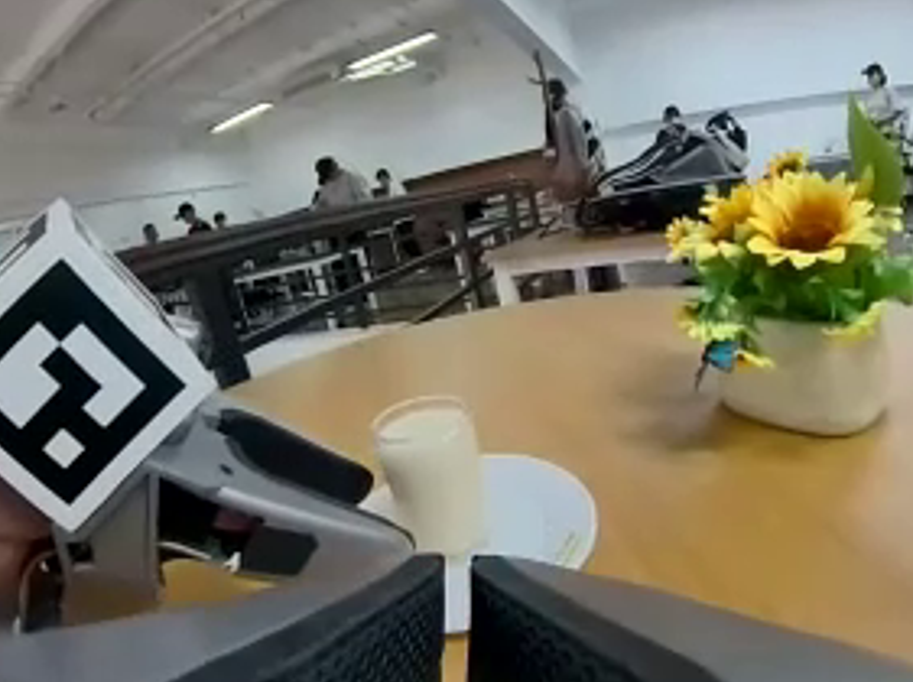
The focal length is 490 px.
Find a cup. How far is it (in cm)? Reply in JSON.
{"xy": [424, 436], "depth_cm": 24.2}
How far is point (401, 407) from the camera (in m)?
0.497
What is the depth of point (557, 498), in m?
0.283
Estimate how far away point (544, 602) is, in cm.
8.2
